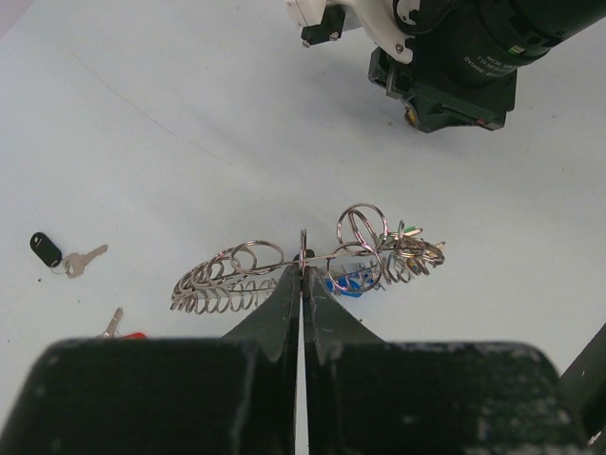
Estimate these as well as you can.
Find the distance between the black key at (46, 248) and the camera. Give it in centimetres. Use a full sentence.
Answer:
In camera coordinates, the black key at (46, 248) has a depth of 40.1 centimetres.
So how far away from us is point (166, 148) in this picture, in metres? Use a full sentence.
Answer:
Seen from the camera, point (166, 148) lies at a depth of 0.401 metres.
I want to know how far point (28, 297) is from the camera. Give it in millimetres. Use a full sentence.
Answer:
Seen from the camera, point (28, 297) lies at a depth of 399 millimetres.
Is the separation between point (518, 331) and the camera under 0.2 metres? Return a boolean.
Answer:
false
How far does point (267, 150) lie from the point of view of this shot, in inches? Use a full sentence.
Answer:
Point (267, 150) is at a depth of 14.9 inches.
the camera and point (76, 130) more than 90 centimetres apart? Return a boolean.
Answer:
false
